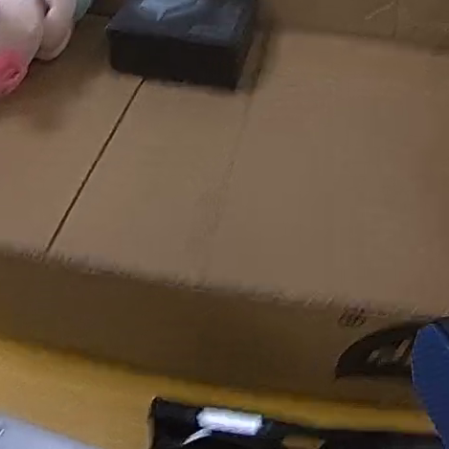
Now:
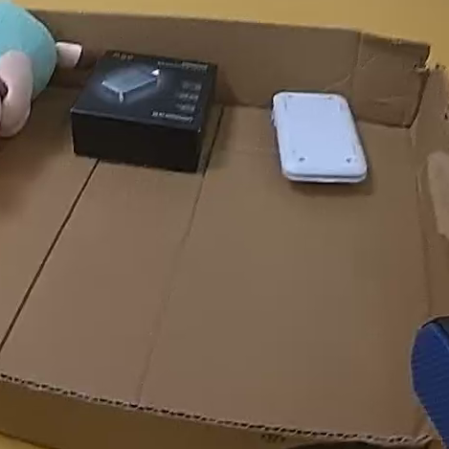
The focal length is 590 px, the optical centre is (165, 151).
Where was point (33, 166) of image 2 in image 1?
[74, 86]
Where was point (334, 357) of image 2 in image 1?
[396, 265]
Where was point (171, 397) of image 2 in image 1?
hidden
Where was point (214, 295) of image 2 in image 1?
[268, 204]
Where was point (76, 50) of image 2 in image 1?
out of view
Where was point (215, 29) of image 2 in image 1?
out of view
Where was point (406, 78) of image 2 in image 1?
out of view
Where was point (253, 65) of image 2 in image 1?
out of view
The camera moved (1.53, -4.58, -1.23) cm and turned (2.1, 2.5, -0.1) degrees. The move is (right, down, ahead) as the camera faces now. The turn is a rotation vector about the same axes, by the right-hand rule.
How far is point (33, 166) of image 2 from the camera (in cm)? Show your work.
In image 1: (74, 86)
Lens distortion: small
With the camera's turn undone = (74, 86) rotated by (-2.1, -2.5, 0.1) degrees = (48, 107)
Parallax in y = 107 - 166 = -59 px
Pixels from centre = 107 - 151 = -44 px
Depth = (focal length * move down - pixels from centre * move ahead) / parallax = (590 * (-4.58) - (-44) * (-1.23)) / (-59) = (-2702.2 - 54.12) / (-59) = -2756.32 / (-59) = 46.7 cm
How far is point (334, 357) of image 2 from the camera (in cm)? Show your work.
In image 1: (396, 265)
Lens distortion: too large to triangulate
Depth ~ 32.2 cm
